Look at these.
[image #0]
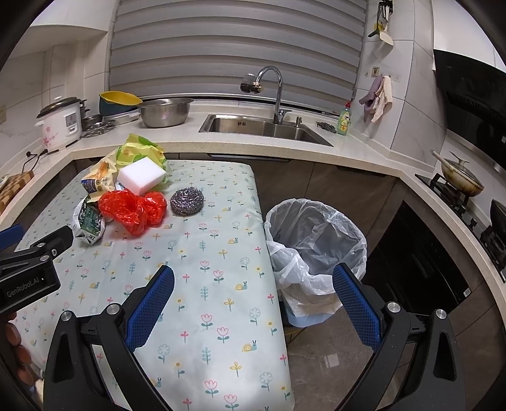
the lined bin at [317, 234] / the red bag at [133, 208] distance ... 0.462 meters
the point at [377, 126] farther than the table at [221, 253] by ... 0.569 meters
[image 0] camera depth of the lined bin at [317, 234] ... 0.535 meters
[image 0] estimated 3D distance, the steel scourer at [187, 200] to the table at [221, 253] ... 0.140 meters
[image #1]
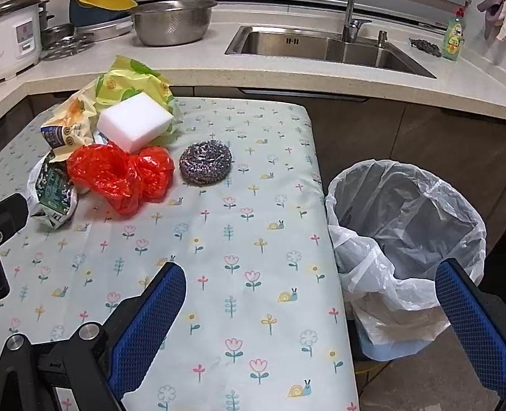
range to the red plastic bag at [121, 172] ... 0.346 meters
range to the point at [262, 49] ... 1.012 meters
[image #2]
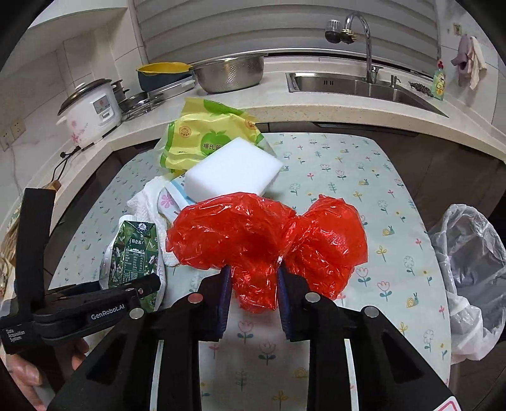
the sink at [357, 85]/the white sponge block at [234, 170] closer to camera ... the white sponge block
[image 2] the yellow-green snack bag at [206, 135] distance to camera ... 0.255 meters
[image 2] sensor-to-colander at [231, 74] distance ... 0.484 meters
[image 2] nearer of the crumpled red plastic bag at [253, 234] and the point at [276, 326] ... the crumpled red plastic bag at [253, 234]
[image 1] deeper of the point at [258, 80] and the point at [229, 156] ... the point at [258, 80]
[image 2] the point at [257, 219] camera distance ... 0.108 meters
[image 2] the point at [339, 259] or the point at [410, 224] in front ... the point at [339, 259]
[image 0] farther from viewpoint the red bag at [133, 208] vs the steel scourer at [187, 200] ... the steel scourer
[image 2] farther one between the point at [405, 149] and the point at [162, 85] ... the point at [162, 85]
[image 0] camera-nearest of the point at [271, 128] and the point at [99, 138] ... the point at [99, 138]
